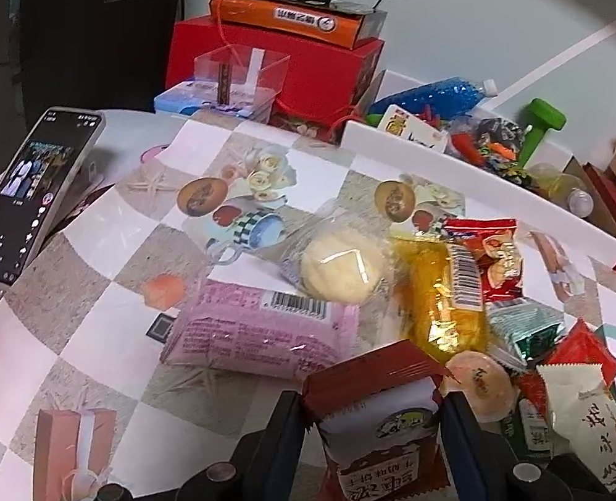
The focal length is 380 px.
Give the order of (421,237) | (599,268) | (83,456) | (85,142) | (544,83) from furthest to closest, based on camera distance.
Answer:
(544,83), (599,268), (421,237), (85,142), (83,456)

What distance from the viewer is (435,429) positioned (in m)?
0.110

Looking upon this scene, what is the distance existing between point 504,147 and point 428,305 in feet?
1.541

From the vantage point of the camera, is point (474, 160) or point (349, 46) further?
point (474, 160)

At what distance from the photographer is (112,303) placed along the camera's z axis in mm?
229

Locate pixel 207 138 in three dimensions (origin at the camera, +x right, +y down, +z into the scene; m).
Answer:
(-0.103, -0.114, 0.364)

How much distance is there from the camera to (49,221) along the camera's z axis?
0.793 feet

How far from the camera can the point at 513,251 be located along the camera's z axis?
0.266 metres

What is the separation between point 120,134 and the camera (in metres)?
0.387

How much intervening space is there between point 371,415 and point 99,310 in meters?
0.198

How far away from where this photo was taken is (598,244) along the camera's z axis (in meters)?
0.391

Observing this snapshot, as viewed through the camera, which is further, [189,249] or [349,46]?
[349,46]

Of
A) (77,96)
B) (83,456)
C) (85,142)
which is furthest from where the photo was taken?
(77,96)

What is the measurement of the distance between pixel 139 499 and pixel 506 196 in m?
0.446

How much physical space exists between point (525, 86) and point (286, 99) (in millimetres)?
436

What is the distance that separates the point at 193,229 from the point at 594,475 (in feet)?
0.974

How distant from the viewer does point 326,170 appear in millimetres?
356

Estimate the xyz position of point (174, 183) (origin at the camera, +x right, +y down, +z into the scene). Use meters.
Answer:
(-0.121, -0.062, 0.324)

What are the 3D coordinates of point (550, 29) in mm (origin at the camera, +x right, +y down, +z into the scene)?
(401, -418, 493)

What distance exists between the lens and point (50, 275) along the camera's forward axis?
20.9 cm

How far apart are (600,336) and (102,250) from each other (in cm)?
42.0

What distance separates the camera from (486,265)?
10.41 inches

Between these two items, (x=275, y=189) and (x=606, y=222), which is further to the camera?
(x=606, y=222)
